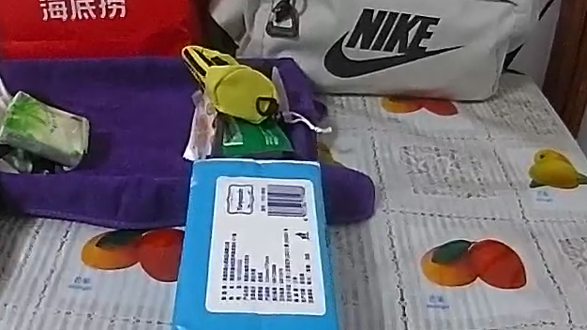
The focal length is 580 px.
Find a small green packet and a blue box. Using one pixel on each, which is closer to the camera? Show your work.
Small green packet: at (56, 135), depth ≈ 47.5 cm
Blue box: at (254, 295), depth ≈ 30.5 cm
Compare the depths: 30.5 < 47.5
Closer: blue box
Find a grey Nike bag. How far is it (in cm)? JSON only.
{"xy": [374, 4], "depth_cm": 53.7}
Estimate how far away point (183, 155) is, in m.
0.503
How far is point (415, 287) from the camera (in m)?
0.379
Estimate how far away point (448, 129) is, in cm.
54.0
